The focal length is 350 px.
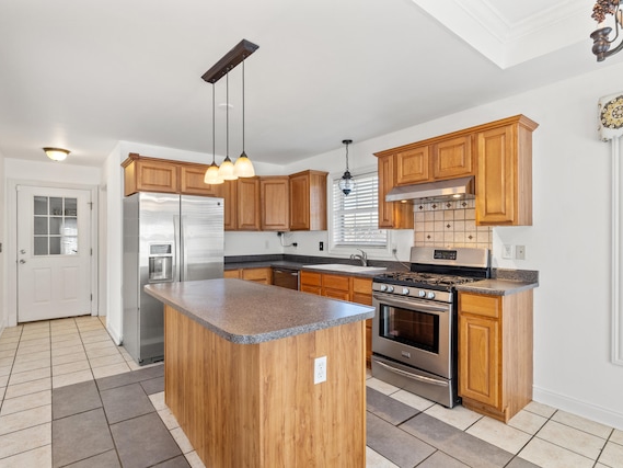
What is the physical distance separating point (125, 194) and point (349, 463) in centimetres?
366

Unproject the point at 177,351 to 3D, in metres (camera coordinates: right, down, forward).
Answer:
(-0.94, 0.82, 2.43)

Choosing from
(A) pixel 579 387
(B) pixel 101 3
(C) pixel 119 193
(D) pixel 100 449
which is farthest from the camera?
(C) pixel 119 193

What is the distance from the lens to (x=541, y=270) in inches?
110

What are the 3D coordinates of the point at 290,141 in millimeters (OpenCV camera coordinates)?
(-261, -1144, 4343)

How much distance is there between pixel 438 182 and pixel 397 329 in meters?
1.35

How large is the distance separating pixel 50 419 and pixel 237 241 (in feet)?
10.2

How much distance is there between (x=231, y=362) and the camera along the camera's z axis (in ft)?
5.48

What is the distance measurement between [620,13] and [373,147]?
2929mm

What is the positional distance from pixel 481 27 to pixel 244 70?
1561mm

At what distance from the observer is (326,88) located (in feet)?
9.17

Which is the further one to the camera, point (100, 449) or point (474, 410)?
point (474, 410)

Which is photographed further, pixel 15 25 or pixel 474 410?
pixel 474 410

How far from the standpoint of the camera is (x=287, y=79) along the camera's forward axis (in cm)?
263

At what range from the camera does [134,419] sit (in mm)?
2495

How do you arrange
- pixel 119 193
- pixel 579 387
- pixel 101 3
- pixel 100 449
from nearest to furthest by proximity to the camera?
pixel 101 3, pixel 100 449, pixel 579 387, pixel 119 193

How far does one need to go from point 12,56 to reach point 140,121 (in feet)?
4.11

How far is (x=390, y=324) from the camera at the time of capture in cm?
321

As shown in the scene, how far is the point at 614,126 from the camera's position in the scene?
7.89 ft

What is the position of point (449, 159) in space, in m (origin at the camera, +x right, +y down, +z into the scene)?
(1.20, -0.65, 3.06)

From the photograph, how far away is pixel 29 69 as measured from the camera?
7.83 feet

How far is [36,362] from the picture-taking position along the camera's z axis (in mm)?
3562

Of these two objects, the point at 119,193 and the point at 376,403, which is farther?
the point at 119,193
